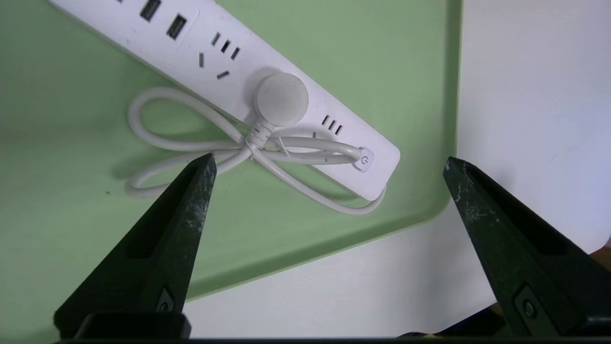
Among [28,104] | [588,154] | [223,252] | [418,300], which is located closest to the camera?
[28,104]

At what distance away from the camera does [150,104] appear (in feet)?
0.63

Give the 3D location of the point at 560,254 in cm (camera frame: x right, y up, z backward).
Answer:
(6.2, -2.0, -7.4)

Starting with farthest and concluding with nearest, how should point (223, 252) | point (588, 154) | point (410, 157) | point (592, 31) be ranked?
1. point (588, 154)
2. point (592, 31)
3. point (410, 157)
4. point (223, 252)

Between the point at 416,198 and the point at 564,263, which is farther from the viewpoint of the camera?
the point at 416,198

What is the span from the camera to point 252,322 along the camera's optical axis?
0.26m

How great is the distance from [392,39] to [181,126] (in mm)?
182

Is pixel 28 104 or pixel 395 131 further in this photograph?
pixel 395 131

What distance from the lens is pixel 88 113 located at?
180 millimetres

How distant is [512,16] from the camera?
31.0cm

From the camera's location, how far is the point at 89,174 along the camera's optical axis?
0.19 metres

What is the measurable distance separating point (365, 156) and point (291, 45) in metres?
0.10

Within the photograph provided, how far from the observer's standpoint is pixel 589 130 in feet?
1.36

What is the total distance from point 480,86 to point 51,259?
38.6 centimetres

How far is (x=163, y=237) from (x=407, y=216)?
0.27 m

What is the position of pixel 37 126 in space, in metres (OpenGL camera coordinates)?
(-0.151, 0.027, -0.172)

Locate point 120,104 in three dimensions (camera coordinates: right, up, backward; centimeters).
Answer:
(-11.2, 4.2, -18.6)

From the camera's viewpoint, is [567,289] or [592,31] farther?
[592,31]

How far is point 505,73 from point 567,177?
20.6 centimetres

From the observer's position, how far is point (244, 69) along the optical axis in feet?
0.60

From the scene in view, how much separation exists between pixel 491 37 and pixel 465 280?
275 millimetres

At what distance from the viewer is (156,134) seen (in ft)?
0.65

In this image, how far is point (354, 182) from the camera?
9.14 inches
